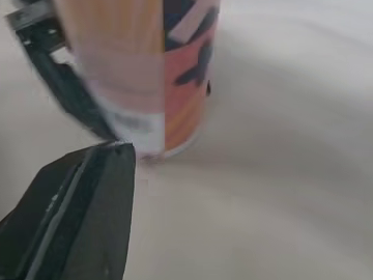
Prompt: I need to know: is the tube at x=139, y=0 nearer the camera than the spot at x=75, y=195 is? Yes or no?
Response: no

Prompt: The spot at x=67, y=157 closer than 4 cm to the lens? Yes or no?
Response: no

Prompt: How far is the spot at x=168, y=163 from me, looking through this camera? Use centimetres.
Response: roughly 21.9 cm

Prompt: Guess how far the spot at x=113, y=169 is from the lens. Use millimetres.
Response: roughly 86 mm

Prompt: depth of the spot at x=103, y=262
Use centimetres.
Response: roughly 7.5 cm

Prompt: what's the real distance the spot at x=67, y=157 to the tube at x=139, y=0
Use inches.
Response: roughly 2.9 in

